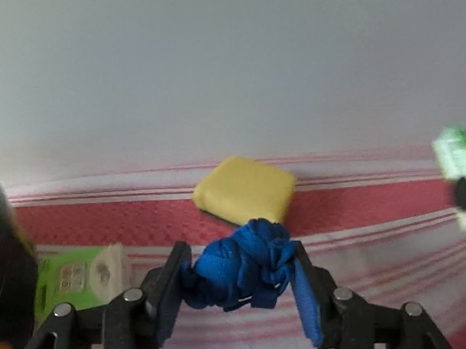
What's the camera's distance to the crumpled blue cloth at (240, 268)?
The depth is 9.8 centimeters.

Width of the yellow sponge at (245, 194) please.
Looks like 7.1 centimeters.

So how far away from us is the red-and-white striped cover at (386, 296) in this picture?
It's 14.4 centimeters away.

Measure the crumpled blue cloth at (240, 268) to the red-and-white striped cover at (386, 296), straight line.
It's about 12.5 centimeters.

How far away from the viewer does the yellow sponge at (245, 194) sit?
I'd estimate 18.3 centimeters.

